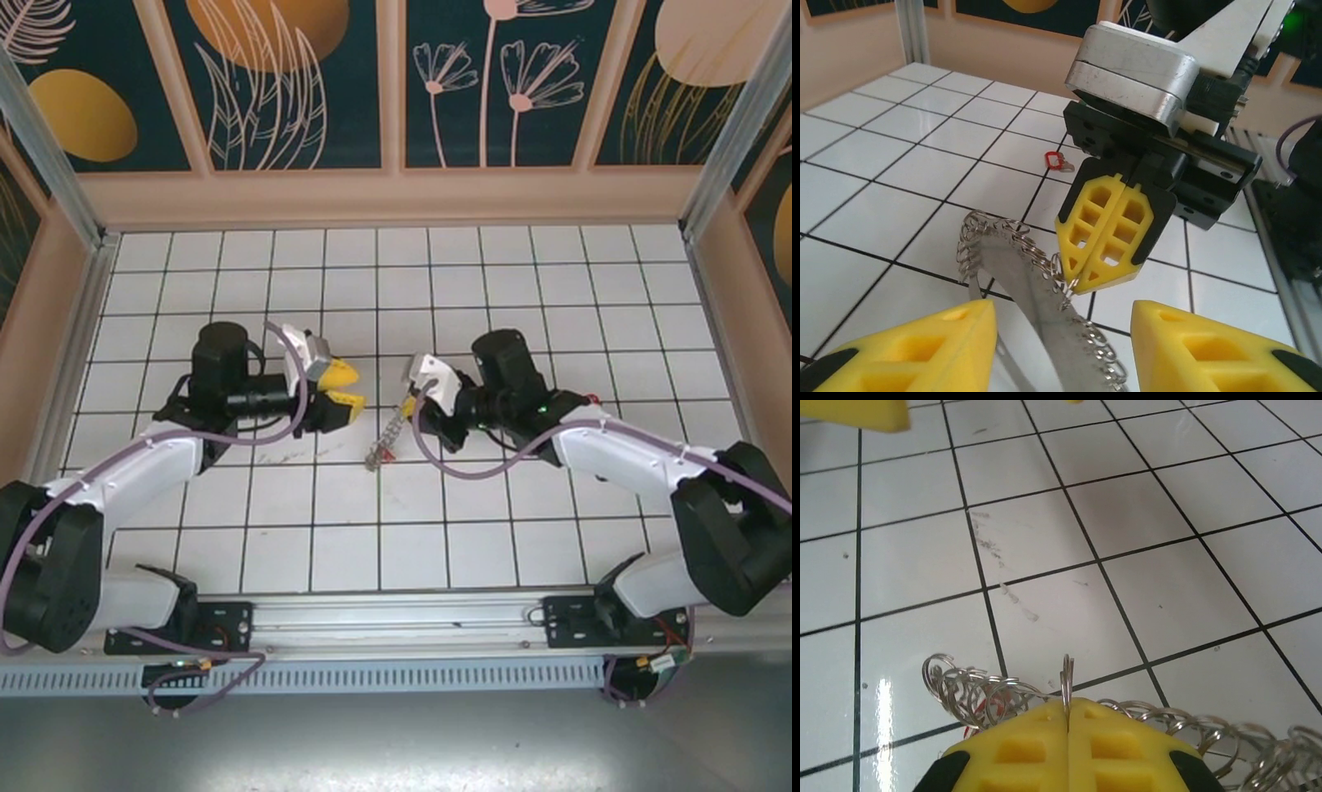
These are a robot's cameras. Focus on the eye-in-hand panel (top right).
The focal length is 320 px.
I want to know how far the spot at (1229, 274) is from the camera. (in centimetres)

36.8

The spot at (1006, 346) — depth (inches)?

10.7

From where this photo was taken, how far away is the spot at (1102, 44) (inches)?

4.4

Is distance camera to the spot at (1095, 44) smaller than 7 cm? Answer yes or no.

No

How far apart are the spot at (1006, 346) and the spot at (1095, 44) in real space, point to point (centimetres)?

24.7

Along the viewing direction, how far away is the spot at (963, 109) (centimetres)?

59.0

